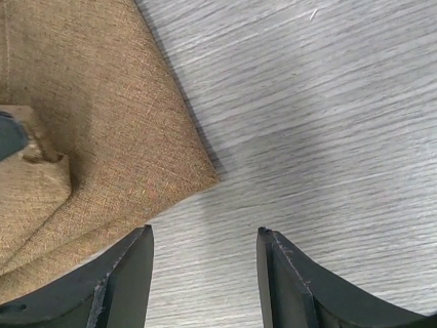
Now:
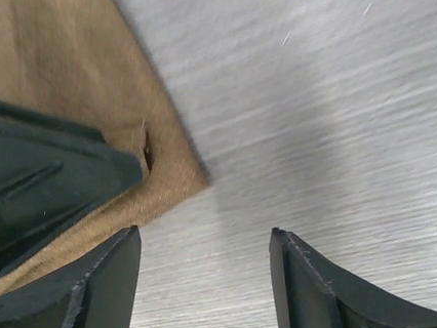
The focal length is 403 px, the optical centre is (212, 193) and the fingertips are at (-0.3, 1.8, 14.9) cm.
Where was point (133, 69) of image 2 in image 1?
[135, 44]
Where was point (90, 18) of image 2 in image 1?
out of view
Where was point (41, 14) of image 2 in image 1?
out of view
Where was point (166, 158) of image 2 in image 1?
[171, 147]
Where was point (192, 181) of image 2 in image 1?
[201, 175]
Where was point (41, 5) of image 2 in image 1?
out of view
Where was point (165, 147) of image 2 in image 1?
[169, 135]
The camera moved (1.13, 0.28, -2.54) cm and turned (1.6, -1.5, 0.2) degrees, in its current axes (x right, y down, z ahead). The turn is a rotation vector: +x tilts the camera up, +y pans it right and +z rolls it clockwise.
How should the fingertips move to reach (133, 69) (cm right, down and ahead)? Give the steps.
Same point in image 1: (135, 44)
Lens distortion: small
With the camera's turn undone = (135, 44) rotated by (-1.6, 1.5, -0.2) degrees = (146, 58)
Shift in x = 146 − 133 = 13 px
Pixels from centre = 146 − 212 = -66 px
Depth = (focal length × move right − pixels from centre × move ahead) / shift = (403 × 1.13 − (-66) × (-2.54)) / 13 = (455.39 − 167.64) / 13 = 287.75 / 13 = 22.1 cm
Right of the camera = (x − centre x) × depth / focal length = (133 − 212) × 22.1 / 403 = -4.3 cm
Down from the camera = (y − centre y) × depth / focal length = (69 − 193) × 22.1 / 403 = -6.8 cm
From the fingertips = (right, down, depth) − fingertips = (-4.3, -6.8, 22.1) − (-0.3, 1.8, 14.9) = (-4.0, -8.6, 7.2) cm
Is that point where the fingertips would close? no
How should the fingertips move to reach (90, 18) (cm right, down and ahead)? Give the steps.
Same point in image 1: out of view, so can't triangulate
Depth ≈ 22.0 cm
Right of the camera = (x − centre x) × depth / focal length = (90 − 212) × 22.0 / 403 = -6.7 cm
Down from the camera = (y − centre y) × depth / focal length = (18 − 193) × 22.0 / 403 = -9.6 cm
From the fingertips = (right, down, depth) − fingertips = (-6.7, -9.6, 22.0) − (-0.3, 1.8, 14.9) = (-6.4, -11.4, 7.1) cm
Is that point where the fingertips would close? no
